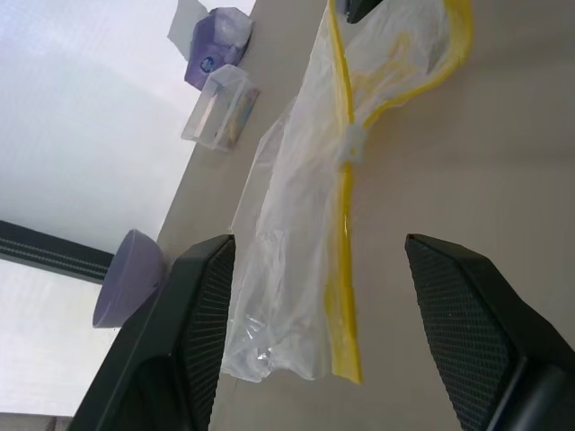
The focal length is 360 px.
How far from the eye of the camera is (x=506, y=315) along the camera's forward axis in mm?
63

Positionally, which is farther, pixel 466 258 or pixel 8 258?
pixel 8 258

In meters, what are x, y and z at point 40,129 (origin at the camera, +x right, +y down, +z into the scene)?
(-0.494, -0.179, 0.692)

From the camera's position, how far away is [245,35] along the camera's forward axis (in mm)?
539

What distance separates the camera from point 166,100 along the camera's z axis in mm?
756

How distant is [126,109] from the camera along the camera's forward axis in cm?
73.6

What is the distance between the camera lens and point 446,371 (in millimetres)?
80

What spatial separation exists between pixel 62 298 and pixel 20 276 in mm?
93

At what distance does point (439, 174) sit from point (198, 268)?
0.12m

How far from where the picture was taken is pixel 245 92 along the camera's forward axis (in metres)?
0.41

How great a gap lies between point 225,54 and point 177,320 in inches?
21.93

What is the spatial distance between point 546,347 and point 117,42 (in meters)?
0.83

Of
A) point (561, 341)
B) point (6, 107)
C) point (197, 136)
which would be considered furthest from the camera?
point (6, 107)

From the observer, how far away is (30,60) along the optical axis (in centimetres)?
64.7

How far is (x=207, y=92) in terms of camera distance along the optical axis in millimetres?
469

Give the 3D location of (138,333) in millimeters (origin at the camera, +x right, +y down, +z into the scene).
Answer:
(-27, 20, 62)

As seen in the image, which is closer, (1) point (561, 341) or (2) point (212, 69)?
(1) point (561, 341)

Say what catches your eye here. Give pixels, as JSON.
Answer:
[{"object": "clear plastic bag", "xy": [296, 242]}]
